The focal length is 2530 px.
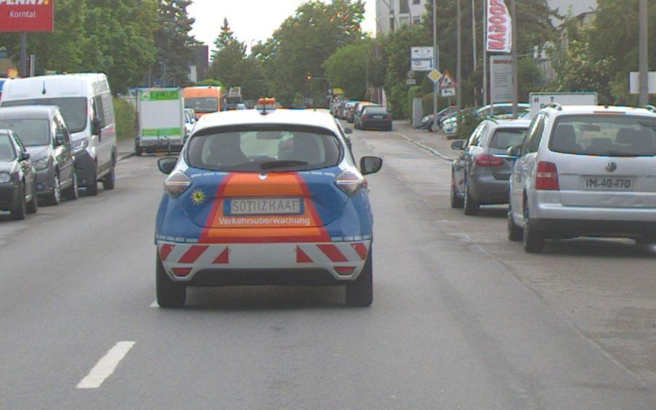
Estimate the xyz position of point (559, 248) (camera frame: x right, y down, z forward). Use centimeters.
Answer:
(255, 48, 2785)

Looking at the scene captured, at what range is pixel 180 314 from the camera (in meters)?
19.1

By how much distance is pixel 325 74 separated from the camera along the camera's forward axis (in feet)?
61.9

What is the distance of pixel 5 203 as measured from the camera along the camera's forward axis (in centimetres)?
3876

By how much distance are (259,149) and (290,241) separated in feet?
2.39

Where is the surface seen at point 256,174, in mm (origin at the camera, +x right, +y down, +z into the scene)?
(-536, -226, 18914)

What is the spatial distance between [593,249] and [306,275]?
1025 centimetres

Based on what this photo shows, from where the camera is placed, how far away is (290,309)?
19.3 metres

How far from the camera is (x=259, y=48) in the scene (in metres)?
18.9

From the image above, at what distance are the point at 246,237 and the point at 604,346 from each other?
3323mm

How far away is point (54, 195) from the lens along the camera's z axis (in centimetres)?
4173

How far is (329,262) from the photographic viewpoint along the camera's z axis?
18.8 metres

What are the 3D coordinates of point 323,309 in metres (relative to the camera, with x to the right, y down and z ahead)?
(-0.03, 0.79, 19.16)

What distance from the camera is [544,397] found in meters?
14.0

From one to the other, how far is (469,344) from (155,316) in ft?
9.67

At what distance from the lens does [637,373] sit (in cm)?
1503
